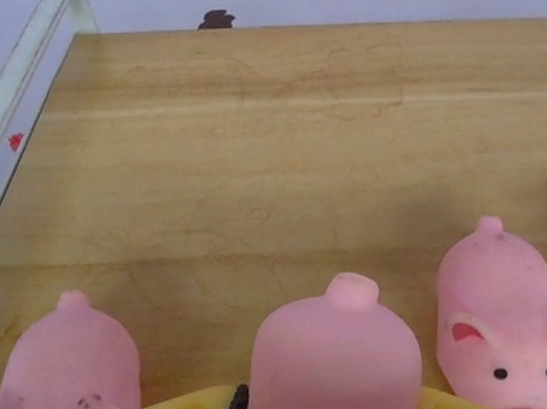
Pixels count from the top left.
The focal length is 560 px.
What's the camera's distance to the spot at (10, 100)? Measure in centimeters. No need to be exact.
Depth: 19 centimeters.
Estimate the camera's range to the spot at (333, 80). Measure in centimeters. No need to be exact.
I'd estimate 22 centimeters.
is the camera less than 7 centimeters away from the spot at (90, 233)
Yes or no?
No.
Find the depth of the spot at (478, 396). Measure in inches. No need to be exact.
5 inches from the camera.
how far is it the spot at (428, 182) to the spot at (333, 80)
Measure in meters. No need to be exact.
Close to 0.06 meters.
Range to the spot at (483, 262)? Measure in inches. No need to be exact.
Roughly 5 inches from the viewpoint.
